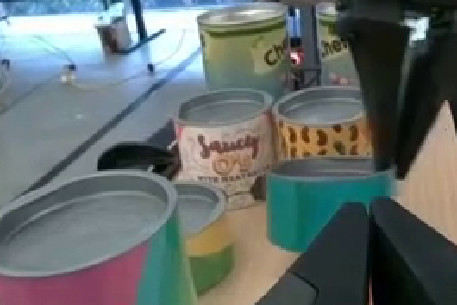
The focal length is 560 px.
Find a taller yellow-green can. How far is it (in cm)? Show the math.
Pixel: (244, 43)
Edge pixels: (203, 55), (285, 50)
Apparent span = √((285 - 203)² + (55 - 50)²) = 82 px
Real span ≈ 5.8 cm
Depth = focal length × real span / apparent span = 560 × 5.8 / 82 = 39.6 cm
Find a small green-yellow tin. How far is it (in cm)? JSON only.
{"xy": [207, 233], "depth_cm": 26.8}
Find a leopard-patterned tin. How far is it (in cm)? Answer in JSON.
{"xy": [325, 124], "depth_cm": 31.1}
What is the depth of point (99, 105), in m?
3.419
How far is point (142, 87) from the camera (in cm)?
370.5
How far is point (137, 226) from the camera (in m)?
0.187
